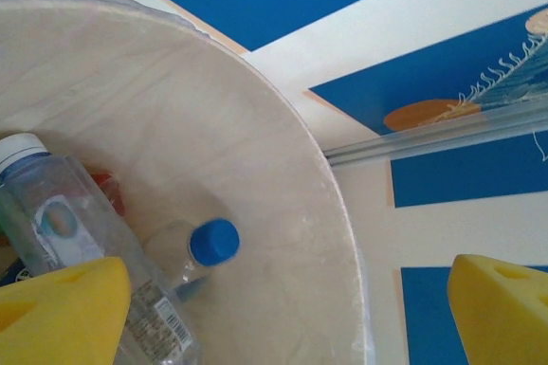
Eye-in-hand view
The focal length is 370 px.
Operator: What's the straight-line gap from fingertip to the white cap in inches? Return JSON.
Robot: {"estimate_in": 8.6}
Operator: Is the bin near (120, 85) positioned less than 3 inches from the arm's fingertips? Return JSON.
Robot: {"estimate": false}
